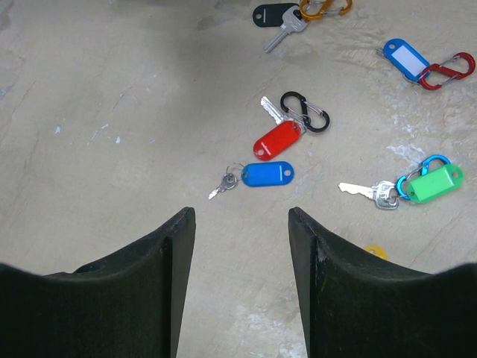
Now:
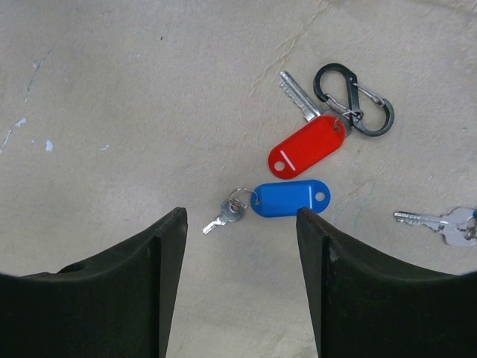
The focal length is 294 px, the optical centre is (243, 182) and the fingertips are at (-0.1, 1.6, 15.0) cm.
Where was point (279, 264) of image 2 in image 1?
[260, 223]
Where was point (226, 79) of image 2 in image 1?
[229, 102]
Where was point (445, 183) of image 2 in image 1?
[370, 165]
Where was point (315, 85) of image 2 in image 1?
[281, 103]
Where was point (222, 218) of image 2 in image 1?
[222, 186]
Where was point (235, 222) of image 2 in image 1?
[230, 189]
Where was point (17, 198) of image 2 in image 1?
[90, 173]
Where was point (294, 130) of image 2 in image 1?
[269, 130]
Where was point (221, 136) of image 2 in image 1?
[225, 134]
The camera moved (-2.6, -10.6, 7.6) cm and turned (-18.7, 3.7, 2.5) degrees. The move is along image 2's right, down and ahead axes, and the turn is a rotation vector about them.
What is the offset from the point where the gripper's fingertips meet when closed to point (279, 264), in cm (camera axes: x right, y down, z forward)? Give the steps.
Match in image 1: (260, 223)
Lens distortion: small
With the camera's turn undone = (260, 223) rotated by (18.7, -3.7, -2.5) degrees = (241, 126)
Parallax in y = 126 − 264 = -138 px
Pixels from centre = 126 − 182 = -56 px
Depth = (focal length × move down − pixels from centre × move ahead) ÷ parallax = (294 × (-10.6) − (-56) × 7.6) ÷ (-138) = (-3116.4 − (-425.6)) ÷ (-138) = -2690.8 ÷ (-138) = 19.5 cm
Right of the camera = (x − centre x) × depth ÷ focal length = (279 − 243) × 19.5 ÷ 294 = 2.4 cm
Down from the camera = (y − centre y) × depth ÷ focal length = (264 − 182) × 19.5 ÷ 294 = 5.4 cm
From the fingertips = (right, down, depth) − fingertips = (2.4, 5.4, 19.5) − (-0.1, 1.6, 15.0) = (2.5, 3.8, 4.5) cm
Would closing now pinch that exact spot? no
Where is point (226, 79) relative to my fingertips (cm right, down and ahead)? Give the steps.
Match in image 1: (229, 102)
Lens distortion: small
With the camera's turn undone = (229, 102) rotated by (18.7, -3.7, -2.5) degrees = (199, -15)
Parallax in y = -15 − 79 = -94 px
Pixels from centre = -15 − 182 = -197 px
Depth = (focal length × move down − pixels from centre × move ahead) ÷ parallax = (294 × (-10.6) − (-197) × 7.6) ÷ (-94) = (-3116.4 − (-1497.2)) ÷ (-94) = -1619.2 ÷ (-94) = 17.2 cm
Right of the camera = (x − centre x) × depth ÷ focal length = (226 − 243) × 17.2 ÷ 294 = -1.0 cm
Down from the camera = (y − centre y) × depth ÷ focal length = (79 − 182) × 17.2 ÷ 294 = -6.0 cm
From the fingertips = (right, down, depth) − fingertips = (-1.0, -6.0, 17.2) − (-0.1, 1.6, 15.0) = (-0.9, -7.6, 2.2) cm
Would closing now pinch that exact spot? no
